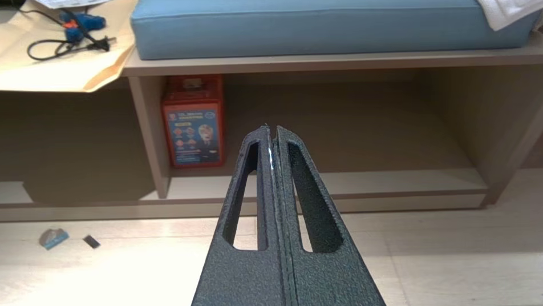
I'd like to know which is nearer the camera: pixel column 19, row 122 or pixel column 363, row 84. pixel column 19, row 122
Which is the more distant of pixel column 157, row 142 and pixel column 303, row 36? pixel column 157, row 142
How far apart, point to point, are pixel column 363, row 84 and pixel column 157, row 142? 75.5cm
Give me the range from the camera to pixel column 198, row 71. 66.2cm
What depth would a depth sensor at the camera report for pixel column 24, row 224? 87.8cm
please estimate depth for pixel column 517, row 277 84.7cm
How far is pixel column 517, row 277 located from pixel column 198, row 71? 80.6cm
